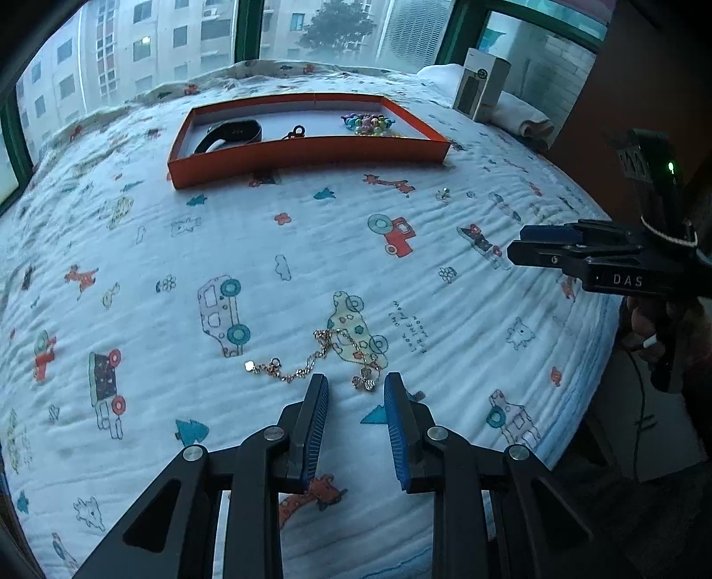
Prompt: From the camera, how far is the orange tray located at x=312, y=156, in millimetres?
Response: About 229 millimetres from the camera.

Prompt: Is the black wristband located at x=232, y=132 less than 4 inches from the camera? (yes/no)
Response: No

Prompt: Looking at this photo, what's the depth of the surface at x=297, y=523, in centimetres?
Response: Approximately 8.8 centimetres.

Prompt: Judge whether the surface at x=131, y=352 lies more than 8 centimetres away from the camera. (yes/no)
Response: Yes

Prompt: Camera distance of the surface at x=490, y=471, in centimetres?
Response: 6.3 centimetres, roughly.

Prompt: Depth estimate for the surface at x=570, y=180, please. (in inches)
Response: Its depth is about 16.1 inches.

